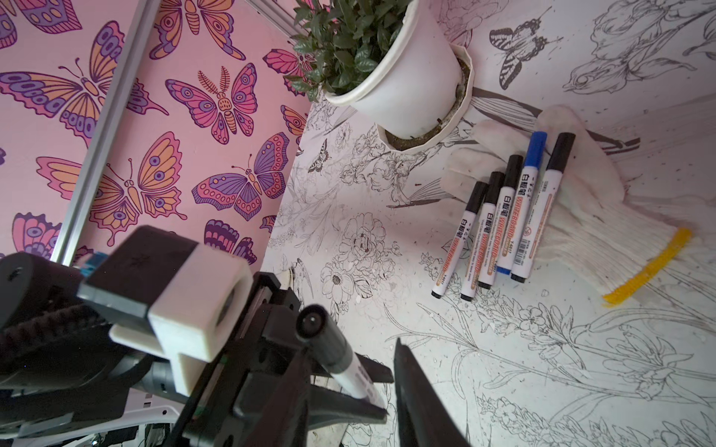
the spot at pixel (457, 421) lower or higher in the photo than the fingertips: lower
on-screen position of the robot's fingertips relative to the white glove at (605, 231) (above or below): below
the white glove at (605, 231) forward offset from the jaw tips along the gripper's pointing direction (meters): 0.12
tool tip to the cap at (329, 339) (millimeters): 13
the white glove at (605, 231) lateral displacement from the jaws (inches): 8 right
